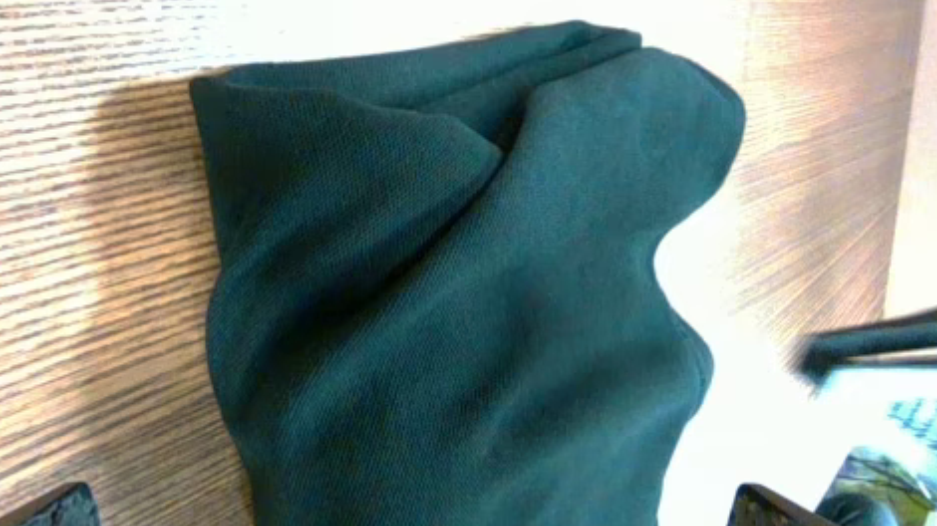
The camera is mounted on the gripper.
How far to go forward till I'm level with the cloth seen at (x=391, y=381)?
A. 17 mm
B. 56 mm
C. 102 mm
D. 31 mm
B.

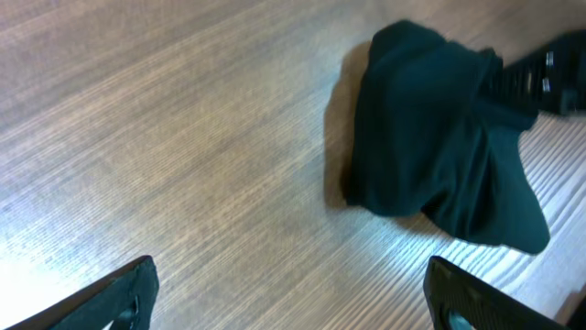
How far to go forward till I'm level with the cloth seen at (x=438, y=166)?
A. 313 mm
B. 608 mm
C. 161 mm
C.

